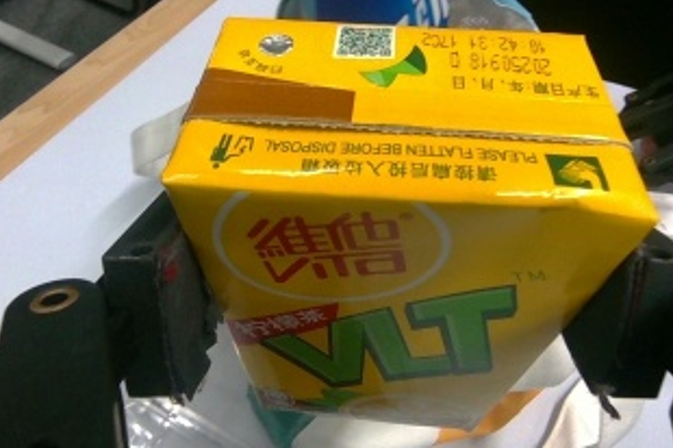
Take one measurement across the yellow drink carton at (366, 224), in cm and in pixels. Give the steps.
True size ≈ 6.7 cm
Opposite edges: (177, 214), (643, 239)
Apparent size = √((643 − 177)² + (239 − 214)²) = 467 px
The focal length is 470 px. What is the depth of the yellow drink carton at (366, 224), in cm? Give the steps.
Depth = focal length × true size / apparent size = 470 × 6.7 / 467 = 6.7 cm
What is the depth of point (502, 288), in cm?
7.8
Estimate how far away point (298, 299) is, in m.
0.085
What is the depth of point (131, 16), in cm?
155.3
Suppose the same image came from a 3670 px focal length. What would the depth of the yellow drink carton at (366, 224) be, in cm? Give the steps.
Depth = focal length × true size / apparent size = 3670 × 6.7 / 467 = 52.7 cm
